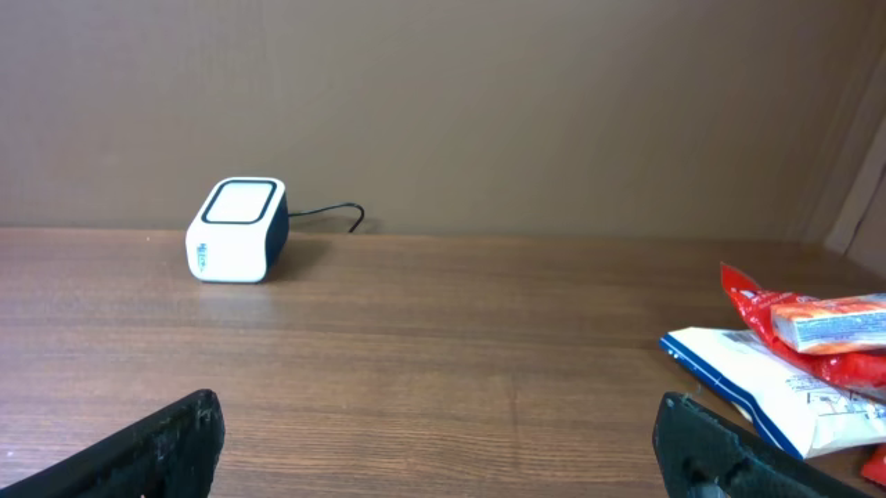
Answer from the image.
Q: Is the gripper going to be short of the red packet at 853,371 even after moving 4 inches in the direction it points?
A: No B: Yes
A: B
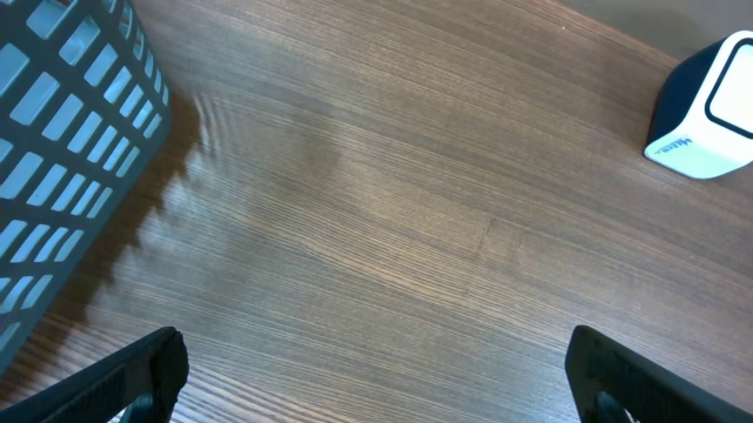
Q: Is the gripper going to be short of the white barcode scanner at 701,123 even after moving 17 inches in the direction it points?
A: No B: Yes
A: A
